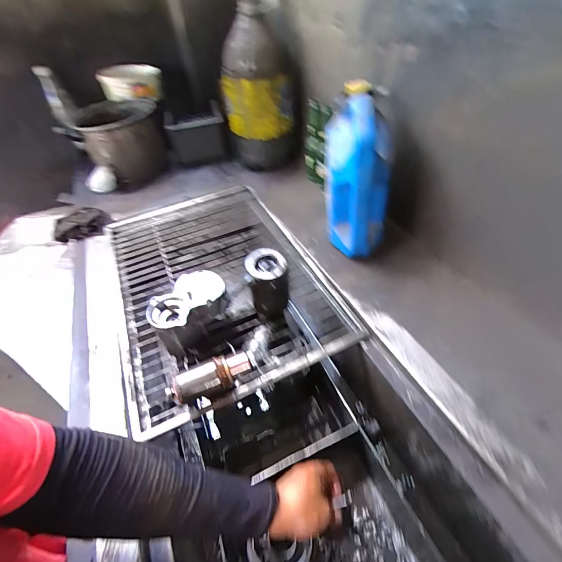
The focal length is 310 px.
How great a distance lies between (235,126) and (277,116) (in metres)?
0.166

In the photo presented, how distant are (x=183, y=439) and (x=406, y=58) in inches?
30.41

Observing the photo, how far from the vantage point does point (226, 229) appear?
84.5 cm

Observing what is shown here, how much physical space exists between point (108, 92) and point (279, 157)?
2.193 ft

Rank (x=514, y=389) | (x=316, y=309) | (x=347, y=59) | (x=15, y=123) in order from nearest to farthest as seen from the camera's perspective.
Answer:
1. (x=514, y=389)
2. (x=316, y=309)
3. (x=347, y=59)
4. (x=15, y=123)

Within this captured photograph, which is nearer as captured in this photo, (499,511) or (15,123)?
(499,511)

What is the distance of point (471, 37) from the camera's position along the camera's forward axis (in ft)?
1.527

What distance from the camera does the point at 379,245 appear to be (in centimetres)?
68.3

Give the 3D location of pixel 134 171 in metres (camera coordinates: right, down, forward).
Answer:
(-0.489, -0.366, 1.027)

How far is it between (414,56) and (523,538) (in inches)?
29.26

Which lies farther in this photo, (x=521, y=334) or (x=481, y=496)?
(x=521, y=334)

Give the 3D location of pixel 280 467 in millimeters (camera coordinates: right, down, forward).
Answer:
(-1, 294, 486)

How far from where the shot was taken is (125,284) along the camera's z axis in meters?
0.705

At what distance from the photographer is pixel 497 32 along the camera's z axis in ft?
1.427

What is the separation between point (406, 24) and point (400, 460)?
79.9 centimetres

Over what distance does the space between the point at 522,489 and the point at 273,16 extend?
3.499ft

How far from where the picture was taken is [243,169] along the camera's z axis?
3.500 feet

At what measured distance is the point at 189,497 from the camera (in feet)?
1.082

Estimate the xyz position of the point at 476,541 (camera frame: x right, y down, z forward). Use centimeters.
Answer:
(29.1, 38.7, 45.9)

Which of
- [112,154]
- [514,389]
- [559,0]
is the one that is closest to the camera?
[559,0]

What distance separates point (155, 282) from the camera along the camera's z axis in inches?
27.70

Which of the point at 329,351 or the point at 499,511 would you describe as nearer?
the point at 499,511

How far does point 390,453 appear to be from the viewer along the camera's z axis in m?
0.604
